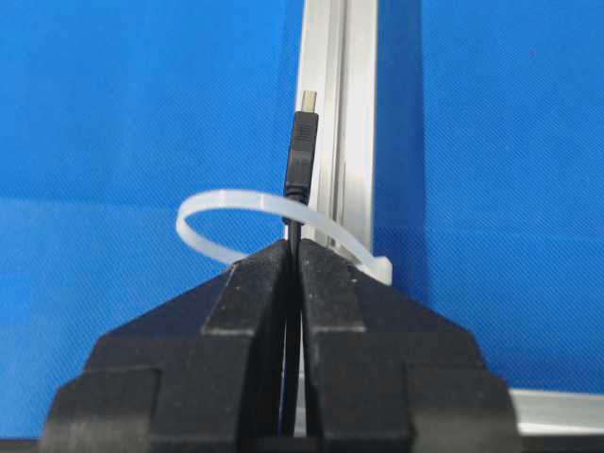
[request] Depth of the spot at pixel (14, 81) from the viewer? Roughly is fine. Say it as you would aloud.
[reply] two hundred sixty-five millimetres
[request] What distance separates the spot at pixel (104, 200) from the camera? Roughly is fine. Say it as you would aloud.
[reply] two hundred thirty-nine millimetres
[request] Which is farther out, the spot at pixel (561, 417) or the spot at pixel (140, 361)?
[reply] the spot at pixel (561, 417)
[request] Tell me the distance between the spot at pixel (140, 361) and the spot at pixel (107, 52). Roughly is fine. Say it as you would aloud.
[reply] two hundred twenty-seven millimetres
